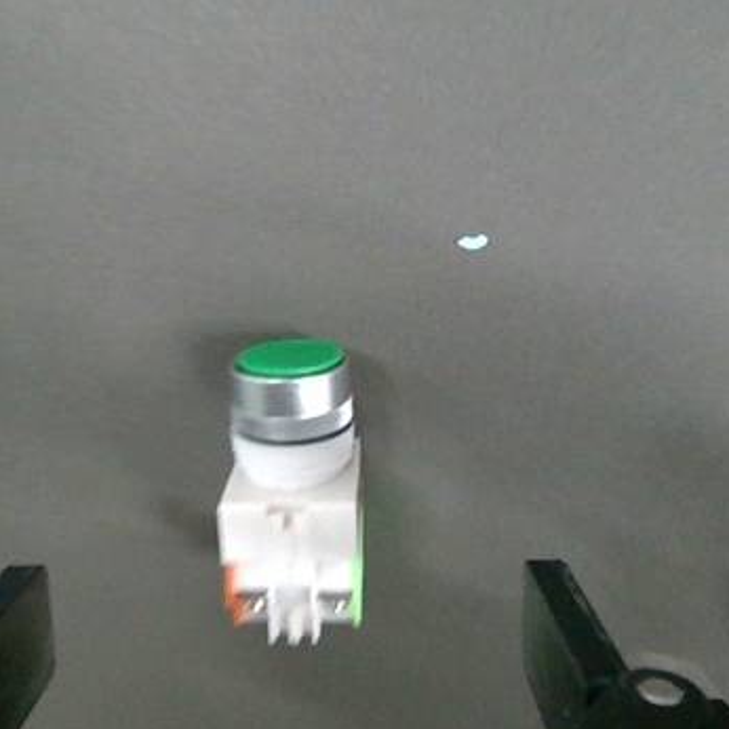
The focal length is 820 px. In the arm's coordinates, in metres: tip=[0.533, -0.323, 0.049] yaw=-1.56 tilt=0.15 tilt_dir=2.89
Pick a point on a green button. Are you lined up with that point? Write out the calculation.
Green button: at (289, 470)
Going straight down, the gripper lands at: (297, 572)
Offset right in the image ≈ -0.001 m
Offset up in the image ≈ 0.023 m
Image right, in the arm's axes = (cos(yaw), sin(yaw)) = (cos(-1.56), sin(-1.56)) = (0.011, -1.000)
Image up, in the arm's axes = (-sin(yaw), cos(yaw)) = (1.000, 0.011)
Move = offset right × image right + offset up × image up = -0.001 × (0.011, -1.000) + 0.023 × (1.000, 0.011) = (0.023, 0.001) m
New position = tip + move = (0.533, -0.323) + (0.023, 0.001) = (0.556, -0.322) m
Distance to move = √(0.023² + 0.001²) = 0.023 m
Lined up (within 0.02 m)? 0.023 ≥ 0.02, so no
